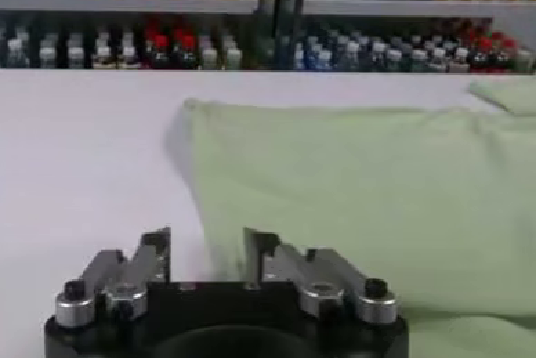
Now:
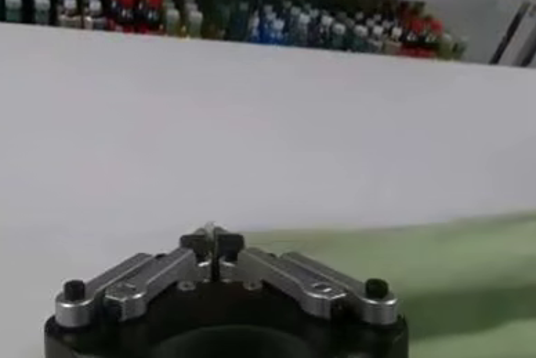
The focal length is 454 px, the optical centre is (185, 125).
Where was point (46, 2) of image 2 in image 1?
[80, 51]
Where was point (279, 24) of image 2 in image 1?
[326, 54]
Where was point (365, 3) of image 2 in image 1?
[421, 25]
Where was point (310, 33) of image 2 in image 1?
[361, 62]
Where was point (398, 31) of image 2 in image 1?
[463, 51]
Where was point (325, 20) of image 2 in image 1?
[377, 46]
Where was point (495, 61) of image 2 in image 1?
out of view
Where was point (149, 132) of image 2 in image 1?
[137, 185]
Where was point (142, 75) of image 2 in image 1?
[141, 117]
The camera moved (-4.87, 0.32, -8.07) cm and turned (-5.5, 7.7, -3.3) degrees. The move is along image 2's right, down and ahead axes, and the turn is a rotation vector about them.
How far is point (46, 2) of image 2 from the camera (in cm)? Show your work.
In image 1: (80, 51)
Lens distortion: small
Without the rotation = (80, 51) rotated by (5.5, -7.7, 3.3) degrees = (16, -7)
Parallax in x = 16 - 46 = -30 px
Pixels from centre = 16 - 185 = -169 px
Depth = (focal length · move right - pixels from centre · move ahead) / parallax = (454 · (-4.87) - (-169) · (-8.07)) / (-30) = (-2210.98 - 1363.83) / (-30) = -3574.81 / (-30) = 119.2 cm
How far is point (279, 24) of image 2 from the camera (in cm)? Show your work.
In image 1: (326, 54)
Lens distortion: small
Without the rotation = (326, 54) rotated by (5.5, -7.7, 3.3) degrees = (268, 18)
Parallax in x = 268 - 279 = -11 px
Pixels from centre = 268 - 185 = 83 px
Depth = (focal length · move right - pixels from centre · move ahead) / parallax = (454 · (-4.87) - 83 · (-8.07)) / (-11) = (-2210.98 - (-669.81)) / (-11) = -1541.17 / (-11) = 140.1 cm
